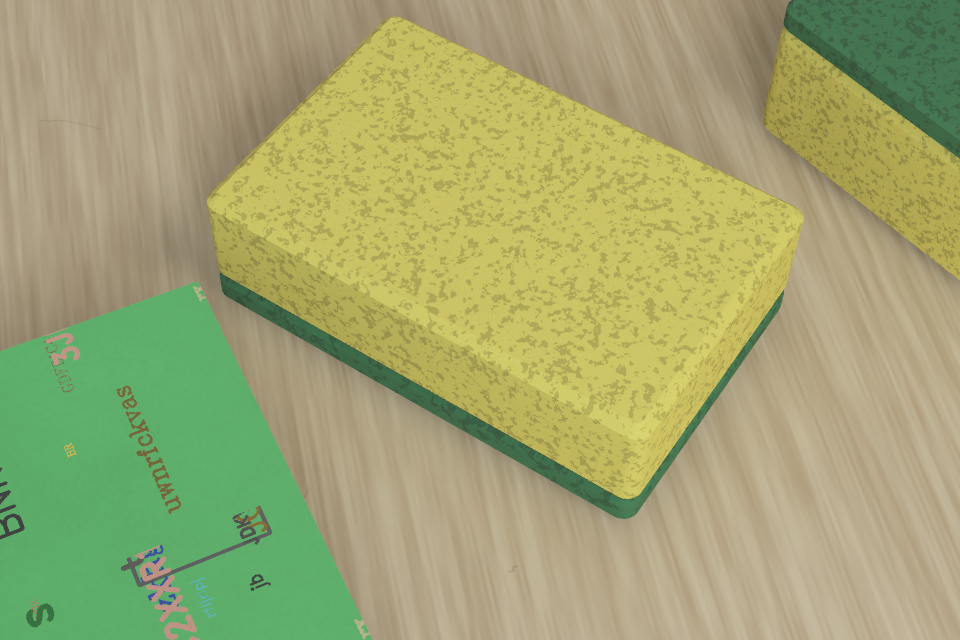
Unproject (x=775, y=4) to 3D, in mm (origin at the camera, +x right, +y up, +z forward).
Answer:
(67, 71, 383)

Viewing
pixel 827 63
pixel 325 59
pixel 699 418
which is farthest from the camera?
pixel 325 59

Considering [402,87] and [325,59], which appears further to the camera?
[325,59]

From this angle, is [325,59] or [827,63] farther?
[325,59]

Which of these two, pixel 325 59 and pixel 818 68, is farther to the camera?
pixel 325 59

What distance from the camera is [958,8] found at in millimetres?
332

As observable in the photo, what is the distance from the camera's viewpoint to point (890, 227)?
344 mm

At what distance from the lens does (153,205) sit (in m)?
0.344

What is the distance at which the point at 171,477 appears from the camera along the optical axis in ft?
0.918

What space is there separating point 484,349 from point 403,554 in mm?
40

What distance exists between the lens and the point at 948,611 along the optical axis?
29.3 centimetres

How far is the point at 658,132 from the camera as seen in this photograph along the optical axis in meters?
0.359

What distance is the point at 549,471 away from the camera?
0.304 meters

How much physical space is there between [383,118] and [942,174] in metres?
0.106

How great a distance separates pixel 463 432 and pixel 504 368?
2.8cm

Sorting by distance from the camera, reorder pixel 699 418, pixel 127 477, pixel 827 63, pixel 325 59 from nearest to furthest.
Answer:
pixel 127 477, pixel 699 418, pixel 827 63, pixel 325 59

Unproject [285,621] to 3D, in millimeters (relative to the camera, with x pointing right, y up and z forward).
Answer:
(-30, -47, 265)

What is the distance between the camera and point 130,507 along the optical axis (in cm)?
27.6

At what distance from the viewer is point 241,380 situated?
0.291m

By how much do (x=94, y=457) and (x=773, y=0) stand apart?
19.1 cm

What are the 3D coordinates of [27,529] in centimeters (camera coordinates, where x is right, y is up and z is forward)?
(-7.3, -3.4, 27.3)

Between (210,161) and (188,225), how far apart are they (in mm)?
17

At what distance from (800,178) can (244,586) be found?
0.151 meters
